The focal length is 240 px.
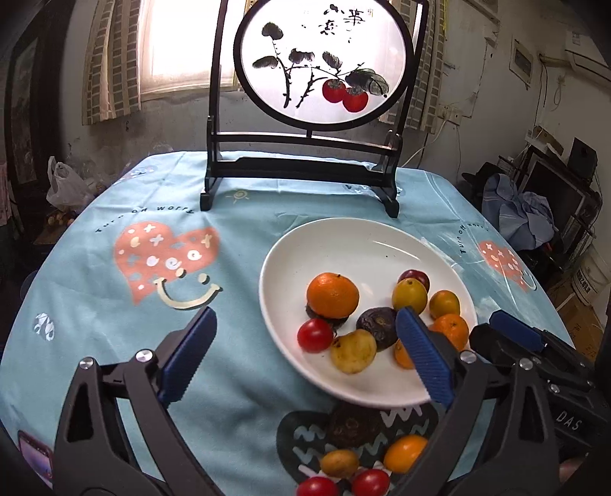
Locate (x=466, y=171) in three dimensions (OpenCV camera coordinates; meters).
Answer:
(0.960, -0.420, 1.111)

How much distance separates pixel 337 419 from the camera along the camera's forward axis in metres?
0.144

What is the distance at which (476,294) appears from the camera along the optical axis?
26.9cm

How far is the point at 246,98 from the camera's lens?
0.839m

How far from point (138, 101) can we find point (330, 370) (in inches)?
44.70

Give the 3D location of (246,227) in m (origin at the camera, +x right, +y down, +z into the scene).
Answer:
(-0.083, -0.021, 0.325)

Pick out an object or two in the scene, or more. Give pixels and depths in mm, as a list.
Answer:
- yellow-green fruit (409, 295): 220 mm
- white oval plate (366, 237): 330 mm
- large orange (332, 295): 183 mm
- black stand (305, 168): 425 mm

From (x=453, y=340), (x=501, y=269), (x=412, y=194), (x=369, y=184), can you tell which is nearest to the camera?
(x=453, y=340)

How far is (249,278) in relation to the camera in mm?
260

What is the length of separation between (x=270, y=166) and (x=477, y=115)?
50.36 inches

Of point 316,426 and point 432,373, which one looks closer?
point 432,373

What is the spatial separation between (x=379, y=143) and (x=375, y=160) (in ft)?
0.300

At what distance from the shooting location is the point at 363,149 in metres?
0.410

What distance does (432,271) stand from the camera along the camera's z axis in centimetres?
29.5

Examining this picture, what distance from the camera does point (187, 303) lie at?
22.2cm

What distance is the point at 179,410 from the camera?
5.37 inches

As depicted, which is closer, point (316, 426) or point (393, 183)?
point (316, 426)

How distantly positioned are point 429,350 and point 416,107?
99.7cm
